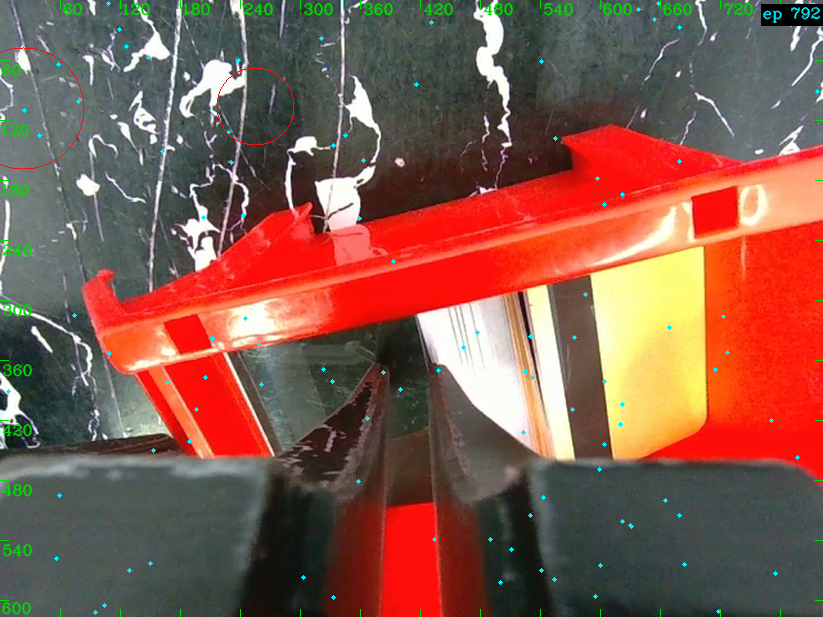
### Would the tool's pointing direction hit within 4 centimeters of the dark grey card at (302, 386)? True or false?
false

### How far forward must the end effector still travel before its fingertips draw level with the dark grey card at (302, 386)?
1.7 centimeters

